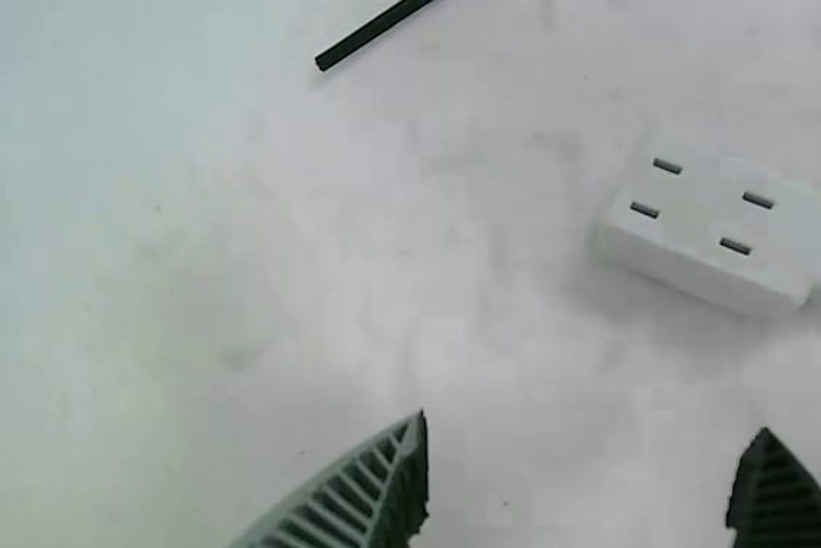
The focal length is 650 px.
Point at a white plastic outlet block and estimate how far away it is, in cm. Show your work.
Pixel: (708, 223)
Opposite edges: (692, 293), (745, 162)
Size in the image = √((745 - 692)² + (293 - 162)²) = 141 px
True size ≈ 3.4 cm
Depth = focal length × true size / size in the image = 650 × 3.4 / 141 = 15.7 cm
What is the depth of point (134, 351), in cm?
20.0
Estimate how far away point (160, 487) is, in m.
0.19
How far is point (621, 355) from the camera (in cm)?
16.4
